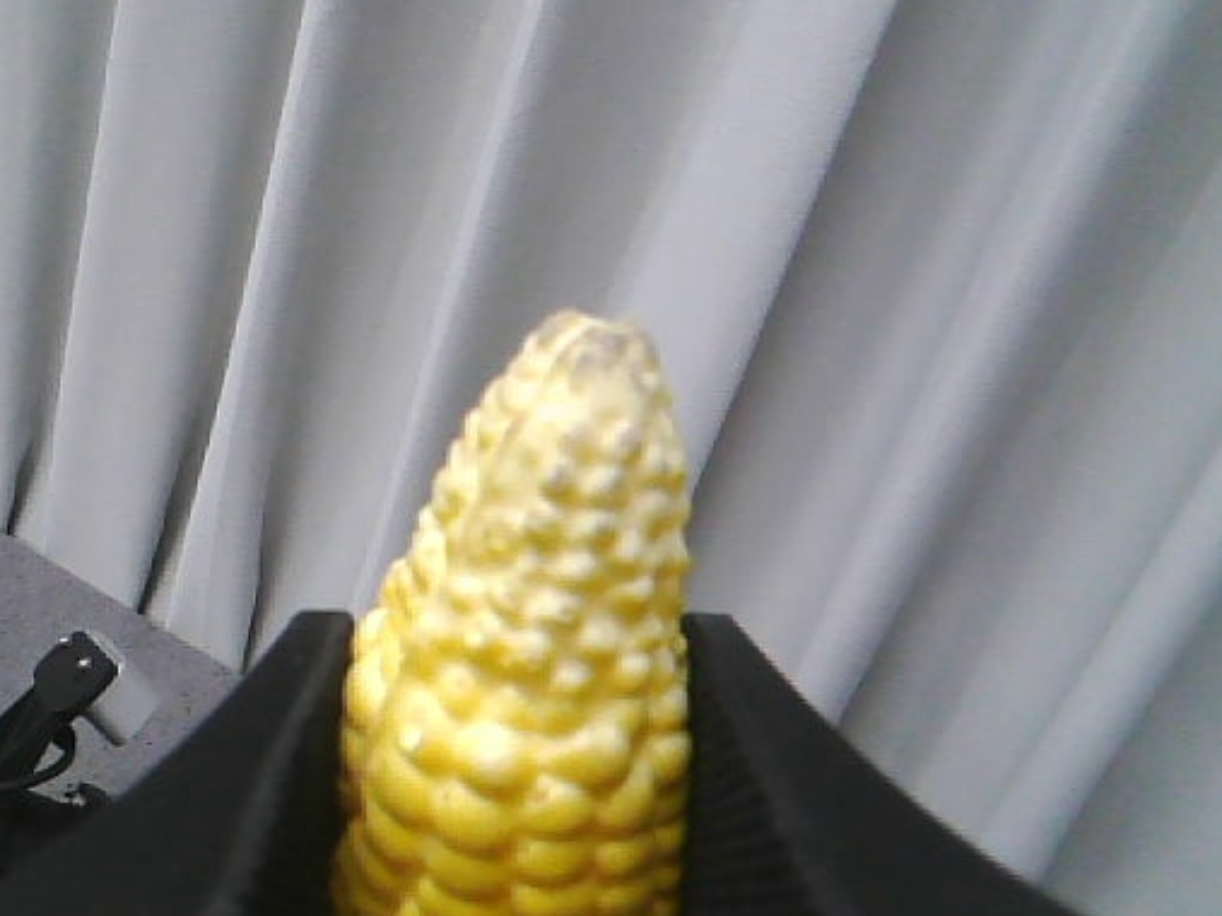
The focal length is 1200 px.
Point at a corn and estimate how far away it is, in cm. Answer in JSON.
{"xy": [514, 741], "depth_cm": 9.4}
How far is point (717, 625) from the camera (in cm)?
10.9
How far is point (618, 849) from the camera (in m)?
0.10
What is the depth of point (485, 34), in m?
0.61
